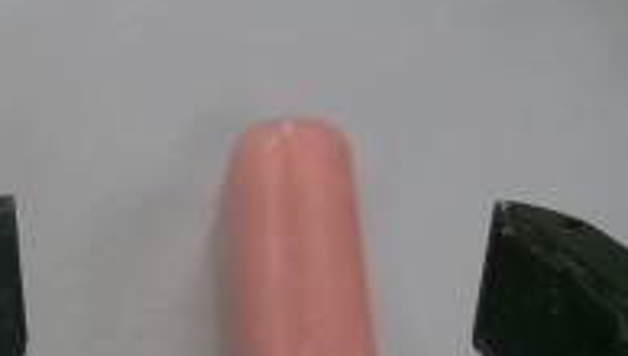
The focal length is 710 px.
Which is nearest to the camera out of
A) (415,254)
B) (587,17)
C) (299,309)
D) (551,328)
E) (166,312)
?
(551,328)

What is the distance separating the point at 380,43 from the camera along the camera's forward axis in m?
0.26

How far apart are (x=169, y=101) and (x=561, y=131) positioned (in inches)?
5.25

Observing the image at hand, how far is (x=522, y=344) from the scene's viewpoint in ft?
0.33

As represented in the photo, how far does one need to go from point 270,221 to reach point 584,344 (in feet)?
0.28

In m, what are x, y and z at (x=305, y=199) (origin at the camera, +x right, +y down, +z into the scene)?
(-0.002, 0.005, 0.163)

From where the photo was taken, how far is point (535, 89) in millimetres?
263

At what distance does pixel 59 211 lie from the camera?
203 millimetres

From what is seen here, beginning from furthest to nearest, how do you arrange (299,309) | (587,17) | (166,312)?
1. (587,17)
2. (166,312)
3. (299,309)

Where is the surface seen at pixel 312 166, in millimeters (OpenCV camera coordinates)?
(-1, -2, 167)

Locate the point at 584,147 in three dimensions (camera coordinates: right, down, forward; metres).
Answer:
(0.090, -0.009, 0.257)

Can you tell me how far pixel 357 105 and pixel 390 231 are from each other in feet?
0.15

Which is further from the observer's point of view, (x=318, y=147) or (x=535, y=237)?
(x=318, y=147)

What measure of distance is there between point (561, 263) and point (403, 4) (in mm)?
187

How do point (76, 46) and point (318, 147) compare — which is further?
point (76, 46)

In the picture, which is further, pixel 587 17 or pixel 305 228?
pixel 587 17

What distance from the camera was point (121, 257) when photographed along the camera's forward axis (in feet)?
0.66

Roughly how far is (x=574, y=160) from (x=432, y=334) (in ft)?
0.27

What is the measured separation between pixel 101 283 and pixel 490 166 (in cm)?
13.2

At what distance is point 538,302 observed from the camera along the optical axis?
97 millimetres

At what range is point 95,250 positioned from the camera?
0.658 feet

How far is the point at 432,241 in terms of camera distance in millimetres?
227

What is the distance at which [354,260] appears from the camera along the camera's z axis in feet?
0.53
